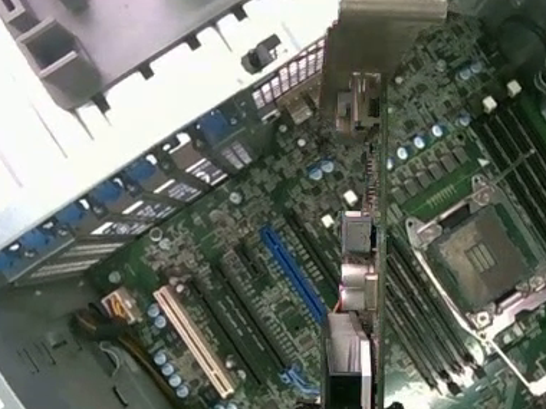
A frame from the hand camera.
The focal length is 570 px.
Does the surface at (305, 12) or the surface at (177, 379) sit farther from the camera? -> the surface at (177, 379)
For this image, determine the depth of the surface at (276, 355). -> 38.3 centimeters
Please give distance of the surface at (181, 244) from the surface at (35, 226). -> 15.1 centimeters
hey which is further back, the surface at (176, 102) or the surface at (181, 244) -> the surface at (181, 244)
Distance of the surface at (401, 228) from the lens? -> 38.9 centimeters
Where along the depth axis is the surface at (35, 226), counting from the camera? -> 25.3 centimeters
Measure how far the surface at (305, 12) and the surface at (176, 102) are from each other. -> 6.8 centimeters
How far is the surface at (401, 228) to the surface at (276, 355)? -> 12.3 centimeters
